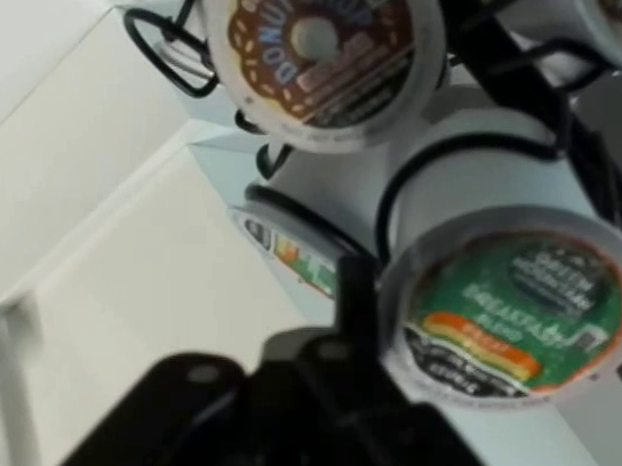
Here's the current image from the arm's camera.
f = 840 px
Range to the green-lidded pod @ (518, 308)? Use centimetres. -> Looks like 14 cm.
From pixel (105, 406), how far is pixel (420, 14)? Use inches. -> Around 20 in, point to point.
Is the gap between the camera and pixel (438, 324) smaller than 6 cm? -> no
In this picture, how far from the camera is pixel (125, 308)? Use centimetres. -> Roughly 60 cm from the viewpoint.
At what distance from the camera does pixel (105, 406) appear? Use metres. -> I'd estimate 0.60 m.
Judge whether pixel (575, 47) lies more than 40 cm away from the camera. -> no
